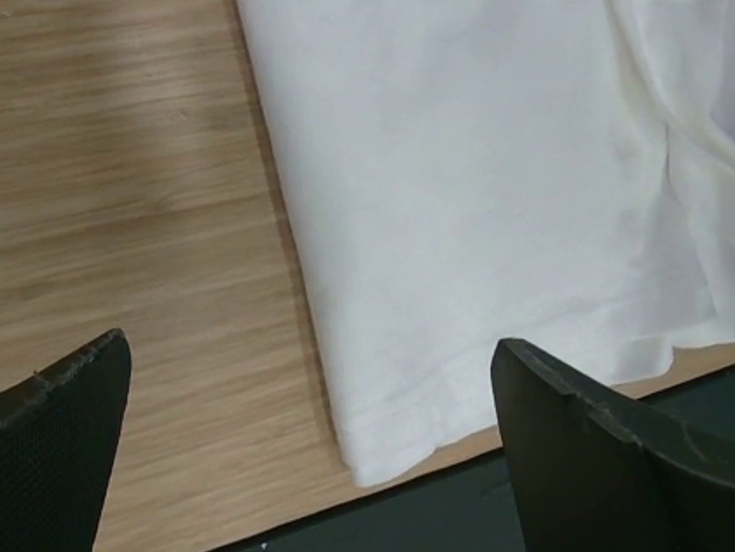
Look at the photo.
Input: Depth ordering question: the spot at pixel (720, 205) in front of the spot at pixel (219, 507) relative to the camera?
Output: nope
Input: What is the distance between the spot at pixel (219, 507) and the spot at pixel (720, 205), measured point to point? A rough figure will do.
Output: 24 cm
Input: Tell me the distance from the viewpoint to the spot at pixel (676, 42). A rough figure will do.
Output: 27 cm
